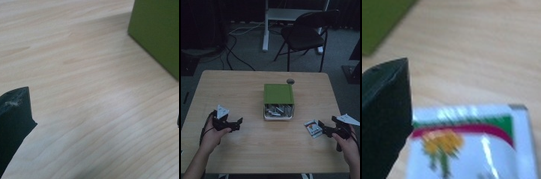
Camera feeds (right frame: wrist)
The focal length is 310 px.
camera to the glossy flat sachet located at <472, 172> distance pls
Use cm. 16.1 cm
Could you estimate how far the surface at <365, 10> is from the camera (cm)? 22.8 cm
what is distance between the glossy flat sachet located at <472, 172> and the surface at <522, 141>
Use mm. 32 mm
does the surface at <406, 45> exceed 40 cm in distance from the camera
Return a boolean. false
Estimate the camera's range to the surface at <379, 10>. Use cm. 24.1 cm
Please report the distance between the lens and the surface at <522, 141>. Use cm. 16.9 cm
